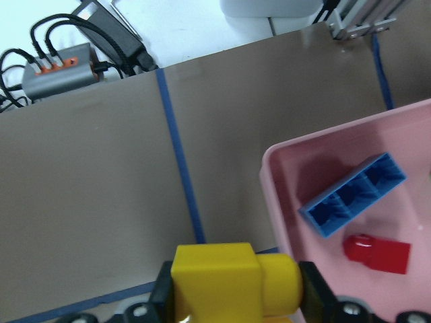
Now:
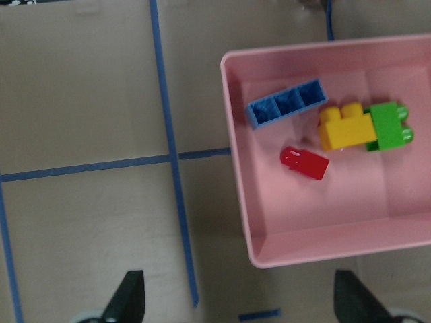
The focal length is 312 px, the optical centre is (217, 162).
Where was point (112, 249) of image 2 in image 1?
out of view
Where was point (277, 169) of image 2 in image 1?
[344, 267]
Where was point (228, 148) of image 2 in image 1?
[278, 247]
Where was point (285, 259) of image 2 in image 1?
out of view
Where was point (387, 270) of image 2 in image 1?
out of view
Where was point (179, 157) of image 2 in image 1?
hidden
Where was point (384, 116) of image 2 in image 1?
out of view
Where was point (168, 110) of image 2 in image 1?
[196, 212]
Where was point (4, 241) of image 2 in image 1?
out of view
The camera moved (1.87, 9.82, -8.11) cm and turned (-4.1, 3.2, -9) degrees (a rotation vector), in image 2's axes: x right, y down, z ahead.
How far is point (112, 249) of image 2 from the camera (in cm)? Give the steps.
Match in image 1: out of view, so can't triangulate
Depth by eye ~ 42.9 cm
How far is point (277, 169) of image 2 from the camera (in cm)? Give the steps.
Match in image 1: (344, 267)
Lens distortion: small
Without the rotation = (344, 267) rotated by (4.1, -3.2, 9) degrees = (306, 257)
Shift in y = 257 - 169 = 88 px
Pixels from centre = 257 - 162 = 95 px
Depth = (focal length * move down - pixels from centre * move ahead) / shift = (312 * 9.82 - 95 * (-8.11)) / 88 = (3063.84 - (-770.45)) / 88 = 3834.29 / 88 = 43.6 cm
